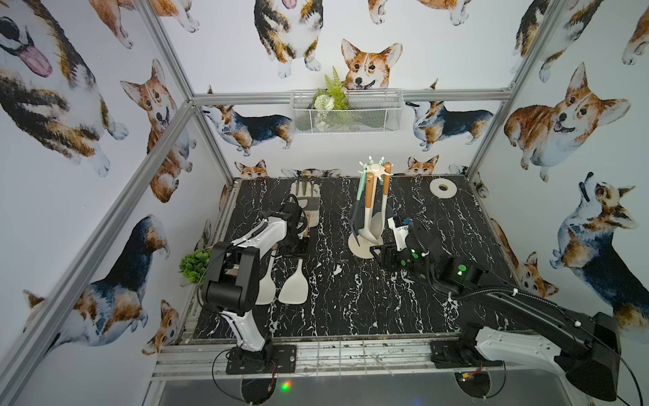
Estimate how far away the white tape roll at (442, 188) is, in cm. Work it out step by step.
Endpoints: (429, 188), (456, 188)
True span ≈ 12.5 cm
Span in pixels = 456 - 429 = 27 px
Focal length ≈ 250 px
Depth = focal length · true span / span in pixels = 250 · 12.5 / 27 = 115.7 cm
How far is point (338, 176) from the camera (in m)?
1.266
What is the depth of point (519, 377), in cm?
73.2
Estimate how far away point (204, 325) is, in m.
0.818
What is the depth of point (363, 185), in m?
0.717
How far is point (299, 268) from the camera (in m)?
0.897
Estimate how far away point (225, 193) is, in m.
1.234
